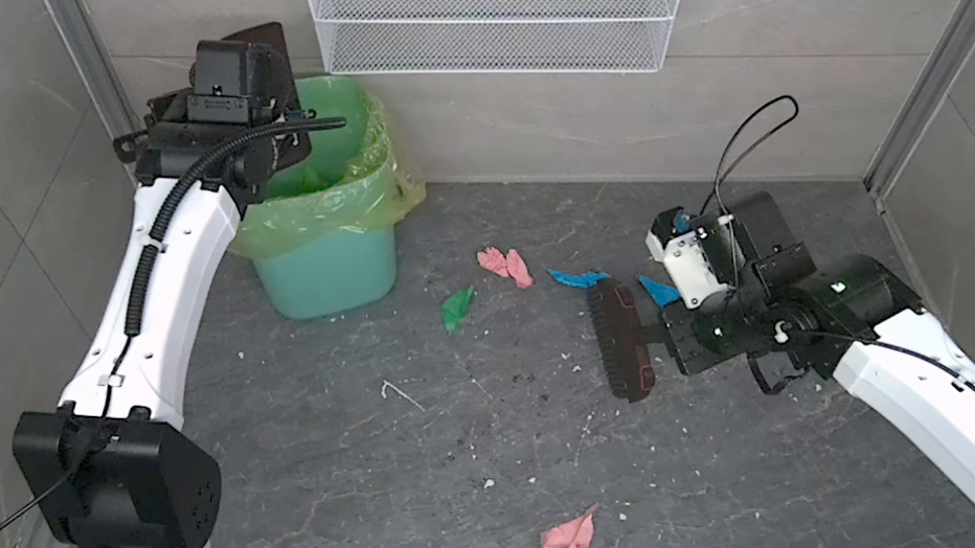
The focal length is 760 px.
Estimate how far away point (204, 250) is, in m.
0.55
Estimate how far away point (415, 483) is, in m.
0.92
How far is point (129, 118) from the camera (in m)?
1.15
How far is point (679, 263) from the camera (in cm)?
71.7
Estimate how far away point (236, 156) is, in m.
0.57
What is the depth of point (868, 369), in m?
0.51
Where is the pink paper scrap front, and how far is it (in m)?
(574, 533), 0.875 m
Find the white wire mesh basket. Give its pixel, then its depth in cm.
(372, 16), 95.5 cm
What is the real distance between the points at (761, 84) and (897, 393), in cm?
71.9
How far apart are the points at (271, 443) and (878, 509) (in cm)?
73.7
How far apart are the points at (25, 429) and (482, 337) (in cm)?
65.0
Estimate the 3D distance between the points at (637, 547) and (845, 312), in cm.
46.2
